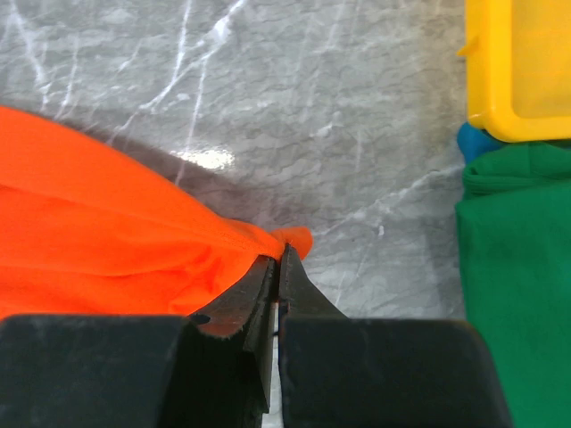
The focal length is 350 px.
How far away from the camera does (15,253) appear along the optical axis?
27.0 cm

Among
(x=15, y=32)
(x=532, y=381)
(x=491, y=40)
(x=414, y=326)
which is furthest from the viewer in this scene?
(x=15, y=32)

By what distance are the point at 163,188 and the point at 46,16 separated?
0.15 m

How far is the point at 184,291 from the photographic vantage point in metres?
0.27

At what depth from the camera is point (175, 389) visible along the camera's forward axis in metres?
0.03

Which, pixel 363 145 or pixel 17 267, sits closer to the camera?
pixel 363 145

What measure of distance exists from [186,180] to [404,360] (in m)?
0.25

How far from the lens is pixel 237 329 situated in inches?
2.53

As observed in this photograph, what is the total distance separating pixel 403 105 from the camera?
249mm

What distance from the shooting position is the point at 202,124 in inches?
10.11

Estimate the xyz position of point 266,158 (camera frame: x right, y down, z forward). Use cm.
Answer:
(-1.9, -4.0, 25.6)

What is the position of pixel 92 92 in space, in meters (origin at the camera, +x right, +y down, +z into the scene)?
(-0.149, -0.090, 0.259)

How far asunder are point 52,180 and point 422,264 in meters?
0.29

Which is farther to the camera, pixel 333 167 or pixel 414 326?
pixel 333 167

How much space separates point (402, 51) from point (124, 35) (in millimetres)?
202

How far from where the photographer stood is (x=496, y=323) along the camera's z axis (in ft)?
0.73

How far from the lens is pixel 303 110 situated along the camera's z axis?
0.25 m
